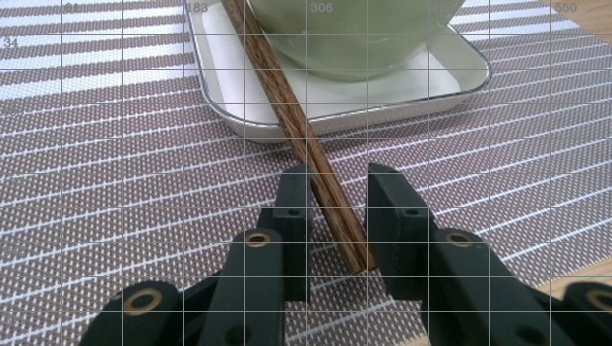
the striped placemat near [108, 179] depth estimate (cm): 12.7
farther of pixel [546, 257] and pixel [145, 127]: pixel [145, 127]
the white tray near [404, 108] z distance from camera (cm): 14.9
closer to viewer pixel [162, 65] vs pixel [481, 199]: pixel [481, 199]
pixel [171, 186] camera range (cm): 12.8
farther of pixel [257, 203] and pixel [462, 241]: pixel [257, 203]
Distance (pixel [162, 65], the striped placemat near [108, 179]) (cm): 7.7
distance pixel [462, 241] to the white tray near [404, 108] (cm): 9.3
